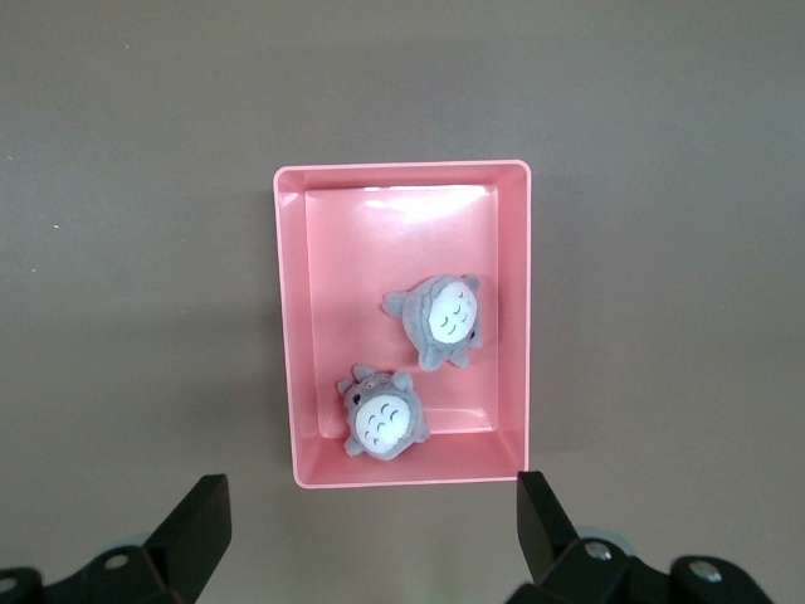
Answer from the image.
is a 100 millimeters opening between the fingers wide enough for the pink bin @ (365,232)?
Options: No | Yes
No
Direction in the image for moving the pink bin @ (365,232) to the grey plush toy @ (381,402)? Answer up or down.
Options: up | down
down
